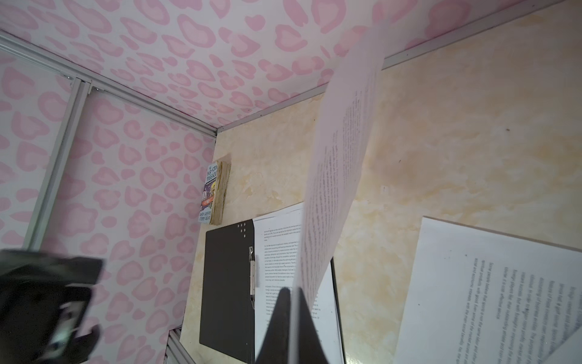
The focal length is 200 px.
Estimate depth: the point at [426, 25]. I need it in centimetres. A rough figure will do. Approximately 33 cm.
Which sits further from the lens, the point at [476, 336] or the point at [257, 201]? The point at [257, 201].
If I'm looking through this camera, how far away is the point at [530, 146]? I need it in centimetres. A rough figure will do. Approximately 24 cm.
